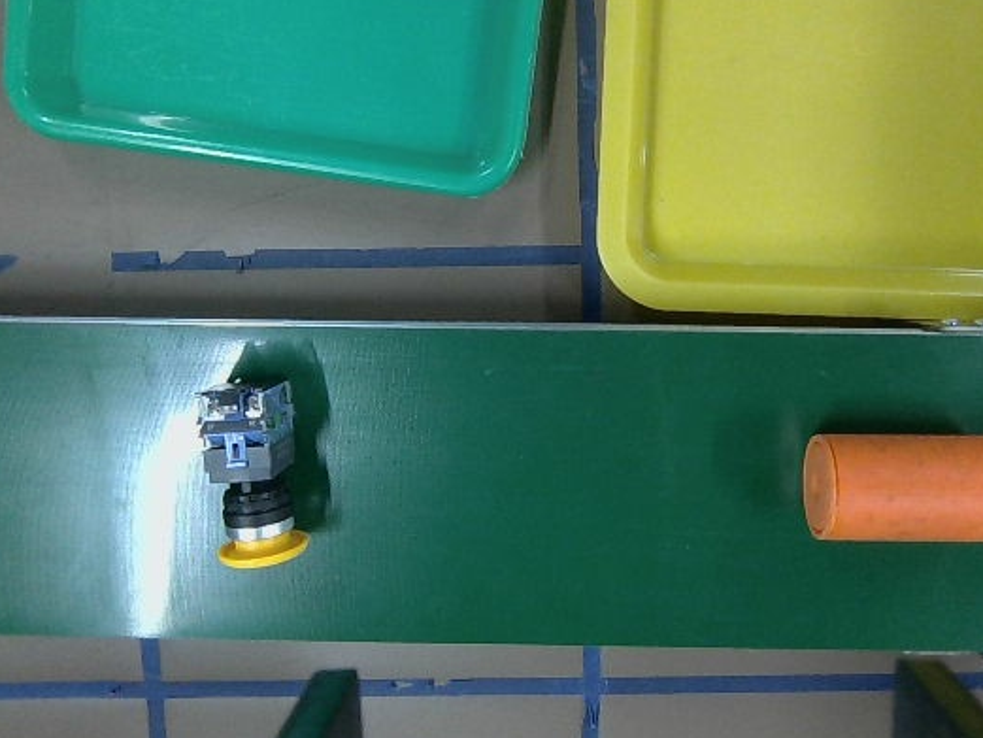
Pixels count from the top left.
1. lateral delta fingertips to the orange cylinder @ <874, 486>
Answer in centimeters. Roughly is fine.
12 cm to the right.
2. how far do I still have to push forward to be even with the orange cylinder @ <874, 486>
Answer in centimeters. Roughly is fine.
Approx. 21 cm.
